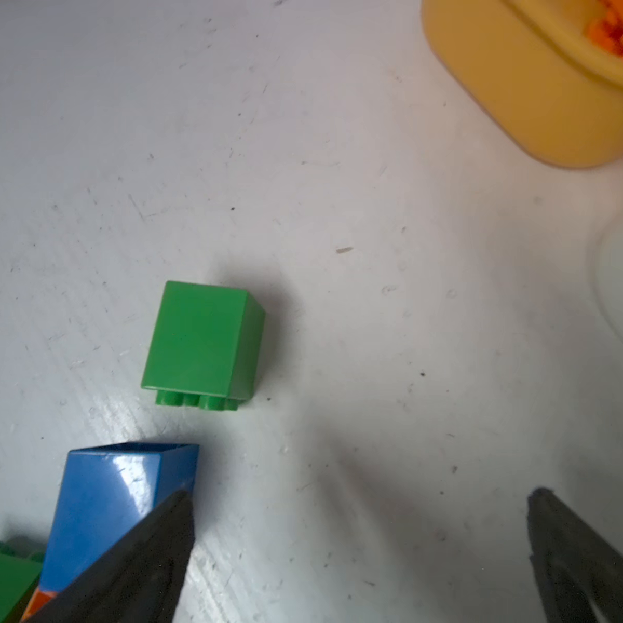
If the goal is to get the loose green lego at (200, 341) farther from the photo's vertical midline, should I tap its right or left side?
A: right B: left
A
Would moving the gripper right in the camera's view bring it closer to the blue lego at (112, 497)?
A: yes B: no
B
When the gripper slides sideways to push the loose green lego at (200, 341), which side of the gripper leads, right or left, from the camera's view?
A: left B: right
A
